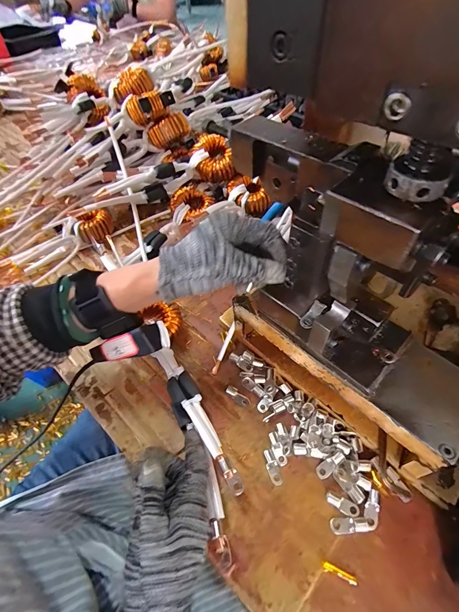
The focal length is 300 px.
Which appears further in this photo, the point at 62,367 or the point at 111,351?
the point at 62,367

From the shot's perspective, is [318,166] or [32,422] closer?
[318,166]

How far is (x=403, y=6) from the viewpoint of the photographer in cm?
11.3

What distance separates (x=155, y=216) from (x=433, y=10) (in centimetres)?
50.7

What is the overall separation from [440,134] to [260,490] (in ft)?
1.040

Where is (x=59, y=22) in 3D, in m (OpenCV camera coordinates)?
(-0.884, -1.478, 1.570)

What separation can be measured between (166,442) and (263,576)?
14.9cm

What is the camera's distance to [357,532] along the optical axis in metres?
0.275

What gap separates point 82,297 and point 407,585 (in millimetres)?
377

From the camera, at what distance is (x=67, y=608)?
238 mm

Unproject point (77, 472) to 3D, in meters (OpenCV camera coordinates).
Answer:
(-0.214, 0.233, 0.423)

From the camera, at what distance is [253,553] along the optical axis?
0.273 metres

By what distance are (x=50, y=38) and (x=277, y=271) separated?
1.679m

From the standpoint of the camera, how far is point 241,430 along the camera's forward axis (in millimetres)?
338

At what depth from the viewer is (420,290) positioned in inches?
16.87

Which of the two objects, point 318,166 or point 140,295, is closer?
point 318,166

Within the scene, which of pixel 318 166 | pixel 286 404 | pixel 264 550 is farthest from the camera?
pixel 286 404

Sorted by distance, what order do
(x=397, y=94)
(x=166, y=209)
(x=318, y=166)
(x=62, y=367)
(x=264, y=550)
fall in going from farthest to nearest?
(x=166, y=209) > (x=62, y=367) > (x=264, y=550) > (x=318, y=166) > (x=397, y=94)

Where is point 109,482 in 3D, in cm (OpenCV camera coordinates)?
(-16.9, 24.8, 42.3)

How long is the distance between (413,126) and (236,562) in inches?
13.59

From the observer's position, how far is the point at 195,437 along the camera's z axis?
0.993 ft

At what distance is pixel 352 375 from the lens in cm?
27.2

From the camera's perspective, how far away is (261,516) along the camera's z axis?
28.9 centimetres
